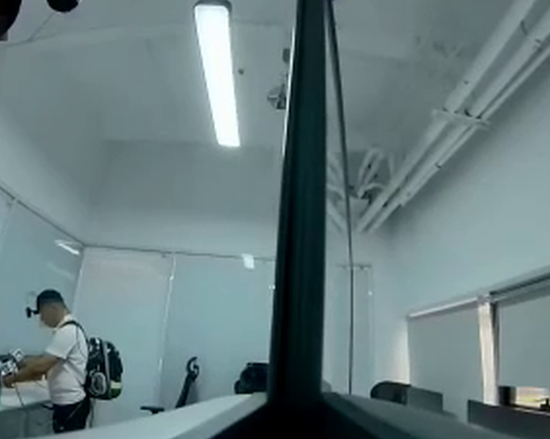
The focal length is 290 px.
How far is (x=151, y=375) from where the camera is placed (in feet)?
8.655

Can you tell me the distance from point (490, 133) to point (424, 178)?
23.76 inches

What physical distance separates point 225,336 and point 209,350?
21.2 cm

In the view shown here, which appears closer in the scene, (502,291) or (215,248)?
(502,291)

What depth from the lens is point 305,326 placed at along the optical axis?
0.097 m

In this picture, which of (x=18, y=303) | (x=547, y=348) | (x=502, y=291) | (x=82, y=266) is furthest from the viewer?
(x=82, y=266)

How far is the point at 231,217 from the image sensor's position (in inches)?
128.63

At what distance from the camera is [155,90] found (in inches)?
100.07

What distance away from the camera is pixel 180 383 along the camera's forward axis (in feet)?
8.575

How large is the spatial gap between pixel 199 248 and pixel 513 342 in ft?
9.515

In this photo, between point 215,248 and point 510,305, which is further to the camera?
point 215,248

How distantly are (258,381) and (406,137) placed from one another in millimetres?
2575

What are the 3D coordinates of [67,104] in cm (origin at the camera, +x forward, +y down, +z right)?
(265.3, -122.8, -213.9)

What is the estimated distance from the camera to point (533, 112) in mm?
1282

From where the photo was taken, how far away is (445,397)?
191.9cm

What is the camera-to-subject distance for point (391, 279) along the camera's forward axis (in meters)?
3.015

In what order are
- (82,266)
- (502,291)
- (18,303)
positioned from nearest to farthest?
(502,291) → (18,303) → (82,266)

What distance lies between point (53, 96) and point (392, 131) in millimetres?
3355

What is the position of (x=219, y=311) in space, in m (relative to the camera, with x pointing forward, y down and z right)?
(2.911, 0.937, -0.579)

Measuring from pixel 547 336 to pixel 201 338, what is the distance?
9.309 feet

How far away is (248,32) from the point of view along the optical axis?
1970 mm

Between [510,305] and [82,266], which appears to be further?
[82,266]

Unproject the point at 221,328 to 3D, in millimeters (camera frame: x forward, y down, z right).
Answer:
(2843, 1105, -555)
